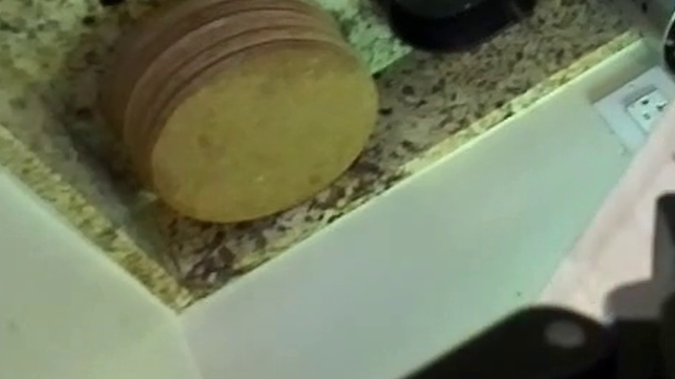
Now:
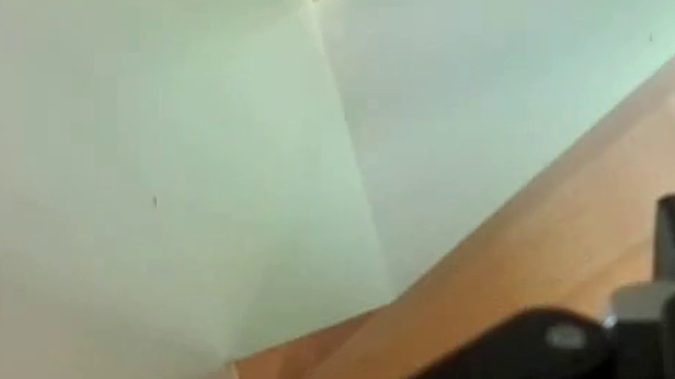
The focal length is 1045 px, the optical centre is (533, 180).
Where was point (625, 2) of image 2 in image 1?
[488, 260]
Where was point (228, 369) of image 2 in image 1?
out of view
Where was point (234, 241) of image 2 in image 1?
out of view
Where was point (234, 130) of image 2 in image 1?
out of view
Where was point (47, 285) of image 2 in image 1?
out of view
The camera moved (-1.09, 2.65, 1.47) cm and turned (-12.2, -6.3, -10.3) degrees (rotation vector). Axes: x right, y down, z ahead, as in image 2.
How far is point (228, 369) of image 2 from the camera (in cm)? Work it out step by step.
In image 1: out of view, so can't triangulate
Estimated depth ≈ 44.4 cm
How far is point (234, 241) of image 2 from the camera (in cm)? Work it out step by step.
In image 1: out of view, so can't triangulate
Estimated depth ≈ 50.6 cm
